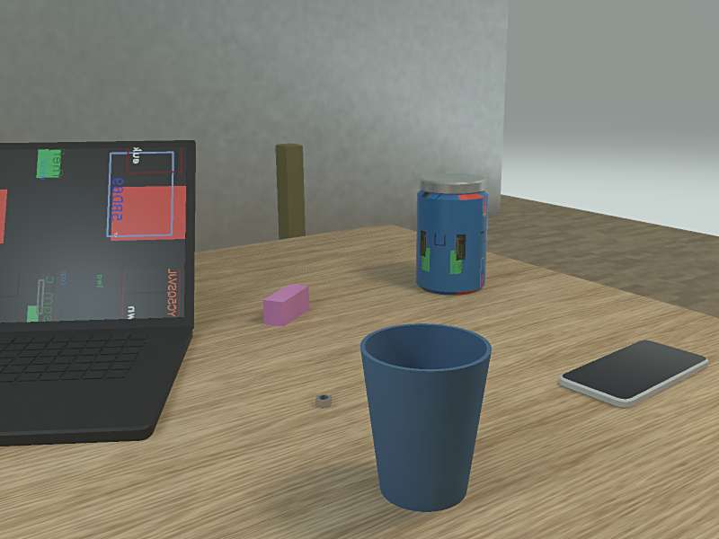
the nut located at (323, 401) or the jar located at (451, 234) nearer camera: the nut
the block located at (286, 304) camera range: 32.4 in
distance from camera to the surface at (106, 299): 31.2 in
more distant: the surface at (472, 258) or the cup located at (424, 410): the surface at (472, 258)
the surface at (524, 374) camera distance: 27.2 in
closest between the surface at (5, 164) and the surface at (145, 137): the surface at (5, 164)
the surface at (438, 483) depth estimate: 18.7 in
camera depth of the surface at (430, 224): 35.8 in
